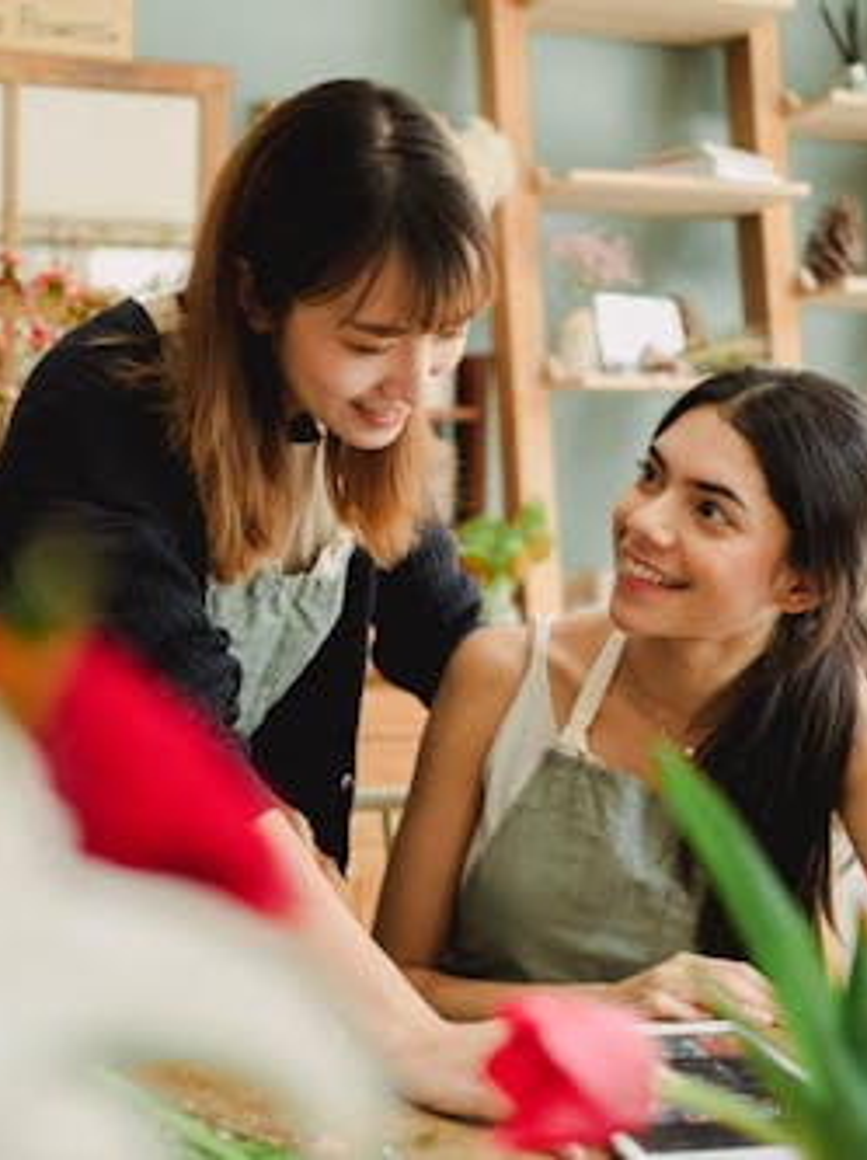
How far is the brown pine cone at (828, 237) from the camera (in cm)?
370.9
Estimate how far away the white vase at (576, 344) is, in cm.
353.7
